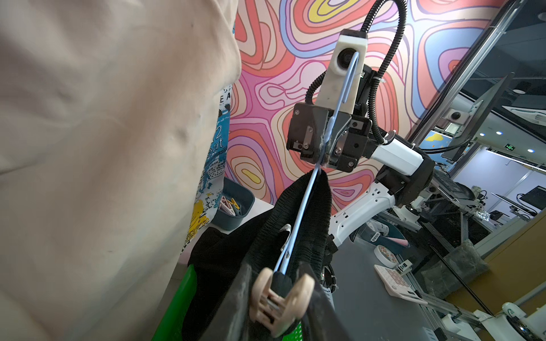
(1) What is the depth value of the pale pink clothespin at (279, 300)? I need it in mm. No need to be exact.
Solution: 78
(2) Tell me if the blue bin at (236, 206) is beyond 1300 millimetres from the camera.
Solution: No
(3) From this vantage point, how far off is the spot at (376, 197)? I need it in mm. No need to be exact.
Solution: 504
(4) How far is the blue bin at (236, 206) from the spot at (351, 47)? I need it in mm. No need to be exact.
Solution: 557
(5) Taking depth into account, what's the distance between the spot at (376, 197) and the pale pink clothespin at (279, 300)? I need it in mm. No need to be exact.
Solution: 502
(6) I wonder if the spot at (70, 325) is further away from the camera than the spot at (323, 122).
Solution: No
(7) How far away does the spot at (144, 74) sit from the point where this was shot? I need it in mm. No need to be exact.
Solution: 103
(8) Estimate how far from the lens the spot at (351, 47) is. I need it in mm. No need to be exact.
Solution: 197
